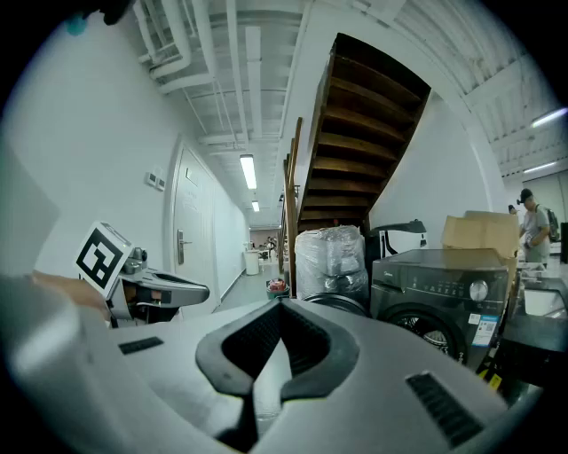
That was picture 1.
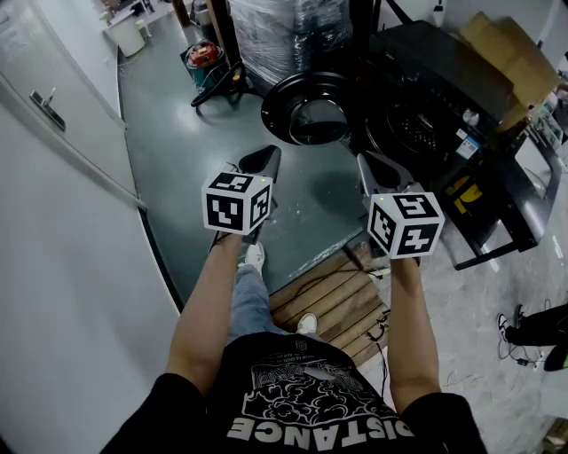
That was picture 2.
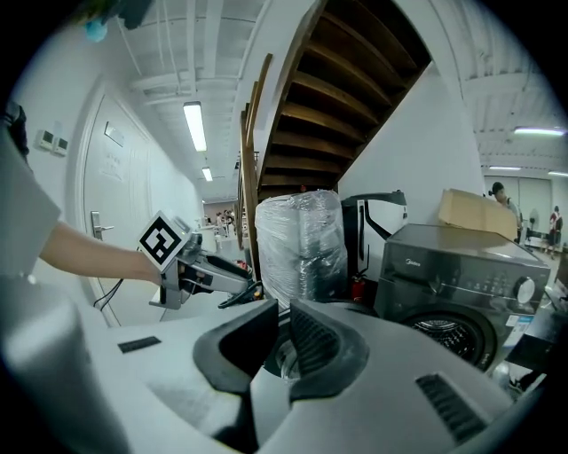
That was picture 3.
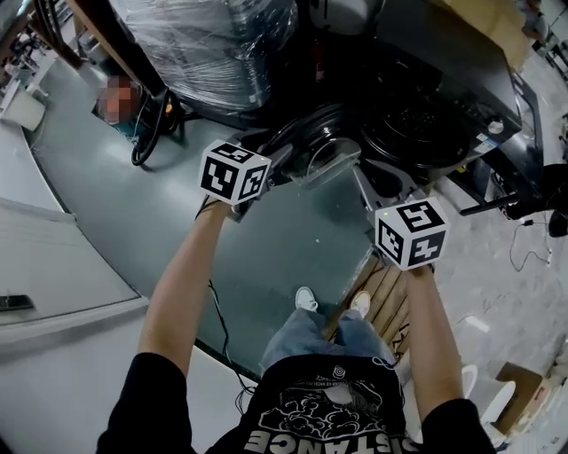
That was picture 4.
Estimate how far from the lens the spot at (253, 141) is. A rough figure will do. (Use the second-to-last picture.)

1.4 meters

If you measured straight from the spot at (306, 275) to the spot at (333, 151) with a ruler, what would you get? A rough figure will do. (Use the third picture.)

1.4 meters

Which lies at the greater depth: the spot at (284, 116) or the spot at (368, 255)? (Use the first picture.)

the spot at (368, 255)

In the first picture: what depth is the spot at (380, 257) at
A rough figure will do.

1.3 meters

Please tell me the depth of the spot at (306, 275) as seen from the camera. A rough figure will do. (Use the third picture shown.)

0.8 meters

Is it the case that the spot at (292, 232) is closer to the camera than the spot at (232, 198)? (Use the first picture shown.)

yes

